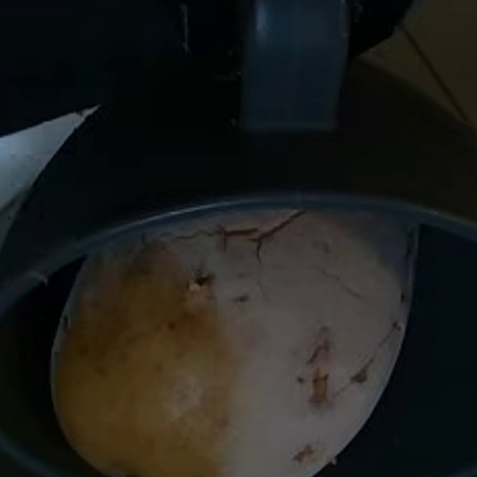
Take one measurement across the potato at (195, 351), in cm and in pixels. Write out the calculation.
Real size ≈ 5.3 cm
Edge pixels: (58, 336), (389, 372)
Apparent size = √((389 − 58)² + (372 − 336)²) = 333 px
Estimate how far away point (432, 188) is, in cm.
9.0
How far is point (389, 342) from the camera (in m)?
0.13
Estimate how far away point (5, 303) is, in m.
0.10
